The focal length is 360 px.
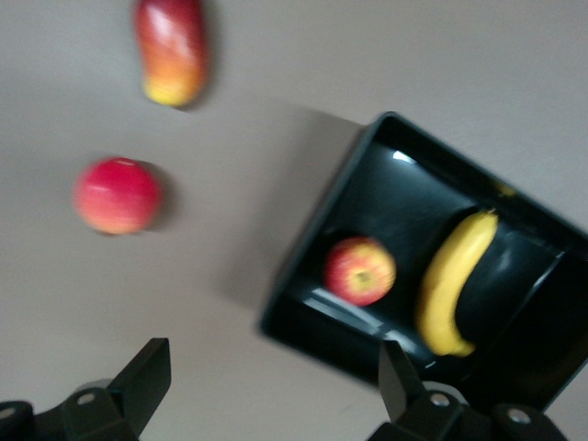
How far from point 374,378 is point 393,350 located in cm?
27.2

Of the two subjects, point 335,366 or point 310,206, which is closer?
point 335,366

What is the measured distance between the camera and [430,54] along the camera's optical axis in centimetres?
37.8

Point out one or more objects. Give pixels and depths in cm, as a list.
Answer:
- box (354, 332): 46.7 cm
- banana (452, 280): 40.1 cm
- red fruit (118, 195): 34.3 cm
- apple (358, 270): 36.9 cm

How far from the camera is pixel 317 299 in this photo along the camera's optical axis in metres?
0.453

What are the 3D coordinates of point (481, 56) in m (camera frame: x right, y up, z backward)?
(0.199, 0.180, -0.379)

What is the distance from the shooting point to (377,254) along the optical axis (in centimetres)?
37.2

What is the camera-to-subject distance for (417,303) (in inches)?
17.07

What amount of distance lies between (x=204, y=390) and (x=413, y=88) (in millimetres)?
466

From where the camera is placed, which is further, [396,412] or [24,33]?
[24,33]

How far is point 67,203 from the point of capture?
41.2 cm

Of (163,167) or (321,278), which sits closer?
(163,167)

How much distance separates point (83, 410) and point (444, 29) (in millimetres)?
432

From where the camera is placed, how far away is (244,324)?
0.461 m

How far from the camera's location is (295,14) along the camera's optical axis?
1.198ft

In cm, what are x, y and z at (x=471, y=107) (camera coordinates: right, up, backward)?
(19.4, 13.1, -39.3)

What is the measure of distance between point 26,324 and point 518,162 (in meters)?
0.640

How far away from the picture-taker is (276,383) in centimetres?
48.6
